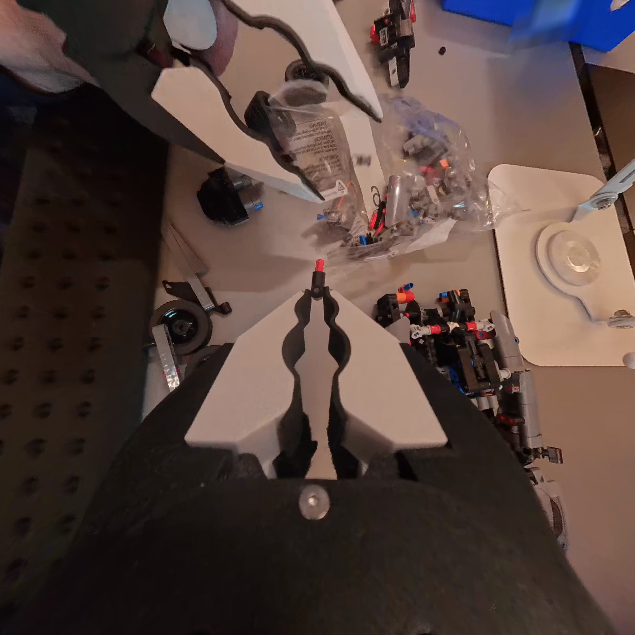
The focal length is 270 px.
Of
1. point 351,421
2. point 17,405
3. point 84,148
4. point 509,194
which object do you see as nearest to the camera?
point 351,421

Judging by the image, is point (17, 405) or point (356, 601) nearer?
point (356, 601)

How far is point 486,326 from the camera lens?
8.15 inches

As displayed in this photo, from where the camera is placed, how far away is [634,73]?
15.22 inches

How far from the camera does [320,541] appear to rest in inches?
1.75

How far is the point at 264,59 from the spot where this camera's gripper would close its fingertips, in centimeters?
29.5

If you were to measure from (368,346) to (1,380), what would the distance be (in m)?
0.236

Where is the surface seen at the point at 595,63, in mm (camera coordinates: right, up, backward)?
(393, 359, -376)

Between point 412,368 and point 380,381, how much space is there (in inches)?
0.49

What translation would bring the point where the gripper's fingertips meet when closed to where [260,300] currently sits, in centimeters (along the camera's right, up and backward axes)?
(-5.0, 0.0, -7.8)

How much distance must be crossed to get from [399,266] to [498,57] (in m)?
0.337

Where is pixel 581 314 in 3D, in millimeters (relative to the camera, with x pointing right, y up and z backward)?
(276, 3, -278)

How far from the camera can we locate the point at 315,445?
213 millimetres

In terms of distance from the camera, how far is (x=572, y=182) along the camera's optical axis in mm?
315

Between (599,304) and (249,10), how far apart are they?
0.386 metres

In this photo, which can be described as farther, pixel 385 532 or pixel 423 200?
pixel 423 200

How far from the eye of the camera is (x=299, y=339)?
10.2cm

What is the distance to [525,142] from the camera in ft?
1.054

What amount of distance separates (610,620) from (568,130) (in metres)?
0.507

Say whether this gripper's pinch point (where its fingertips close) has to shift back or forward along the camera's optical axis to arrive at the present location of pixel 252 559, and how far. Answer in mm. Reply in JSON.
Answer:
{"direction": "back", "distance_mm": 110}

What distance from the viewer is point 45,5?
0.104 meters

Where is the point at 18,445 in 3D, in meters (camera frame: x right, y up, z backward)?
(-0.185, -0.079, -0.165)

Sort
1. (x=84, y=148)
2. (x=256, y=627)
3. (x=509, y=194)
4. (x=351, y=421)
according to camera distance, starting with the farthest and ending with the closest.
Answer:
(x=509, y=194) → (x=84, y=148) → (x=351, y=421) → (x=256, y=627)

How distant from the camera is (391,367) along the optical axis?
0.085 meters

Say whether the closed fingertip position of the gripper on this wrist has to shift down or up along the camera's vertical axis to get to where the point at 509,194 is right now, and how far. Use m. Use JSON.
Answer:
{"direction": "up", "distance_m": 0.121}

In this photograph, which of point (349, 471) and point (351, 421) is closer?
point (351, 421)

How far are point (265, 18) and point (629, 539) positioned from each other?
18.25 inches
